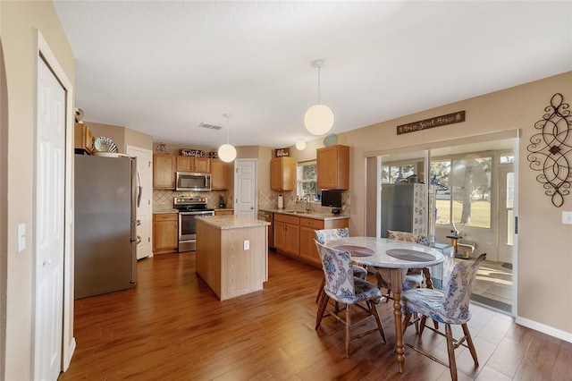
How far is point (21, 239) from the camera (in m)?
1.07
